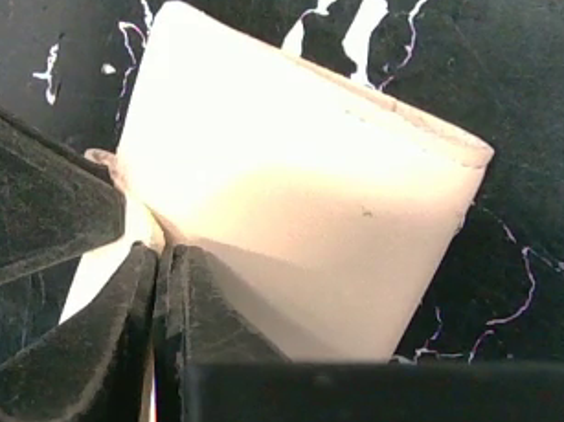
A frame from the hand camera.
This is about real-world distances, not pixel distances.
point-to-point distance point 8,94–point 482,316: 5 in
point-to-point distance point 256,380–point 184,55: 5 in
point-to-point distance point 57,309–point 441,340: 4 in
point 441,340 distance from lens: 6 in
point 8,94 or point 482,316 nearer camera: Point 482,316
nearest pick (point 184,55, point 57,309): Point 184,55
